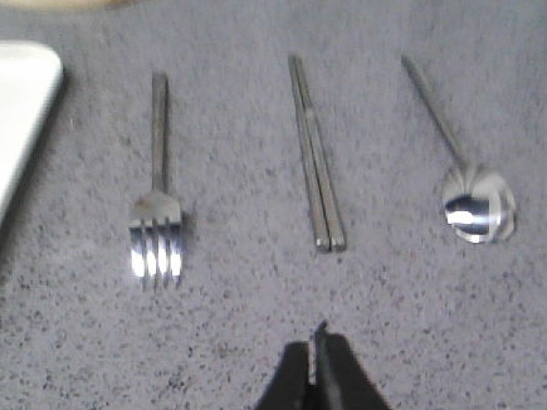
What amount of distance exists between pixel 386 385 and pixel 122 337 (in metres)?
0.109

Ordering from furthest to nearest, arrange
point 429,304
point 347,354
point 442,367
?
point 429,304 → point 442,367 → point 347,354

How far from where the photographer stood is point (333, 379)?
0.094 metres

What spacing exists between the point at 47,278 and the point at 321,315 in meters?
0.124

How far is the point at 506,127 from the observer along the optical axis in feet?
1.193

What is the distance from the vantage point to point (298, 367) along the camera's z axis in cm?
10.0

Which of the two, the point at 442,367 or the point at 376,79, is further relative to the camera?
the point at 376,79

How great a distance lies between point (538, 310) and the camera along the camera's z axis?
0.870 feet

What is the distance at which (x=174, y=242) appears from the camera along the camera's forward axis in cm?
29.7

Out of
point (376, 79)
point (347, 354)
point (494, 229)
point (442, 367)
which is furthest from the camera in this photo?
point (376, 79)

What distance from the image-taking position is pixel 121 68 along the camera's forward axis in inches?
16.36

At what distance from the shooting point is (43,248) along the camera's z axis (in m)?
0.298

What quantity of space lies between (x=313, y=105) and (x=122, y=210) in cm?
13.8

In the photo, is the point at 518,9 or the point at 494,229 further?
the point at 518,9

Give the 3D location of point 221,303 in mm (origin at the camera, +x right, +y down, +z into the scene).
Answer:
(-22, 43, 271)

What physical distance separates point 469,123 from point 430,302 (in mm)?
142

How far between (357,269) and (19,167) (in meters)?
0.180

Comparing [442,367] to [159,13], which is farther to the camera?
[159,13]

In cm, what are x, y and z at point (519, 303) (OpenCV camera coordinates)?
(10.8, 4.3, 26.8)

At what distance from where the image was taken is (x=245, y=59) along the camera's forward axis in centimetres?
42.5

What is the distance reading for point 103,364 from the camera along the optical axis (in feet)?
0.822

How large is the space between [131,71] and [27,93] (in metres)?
0.065

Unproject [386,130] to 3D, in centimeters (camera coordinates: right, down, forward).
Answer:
(6.7, -4.4, 36.4)
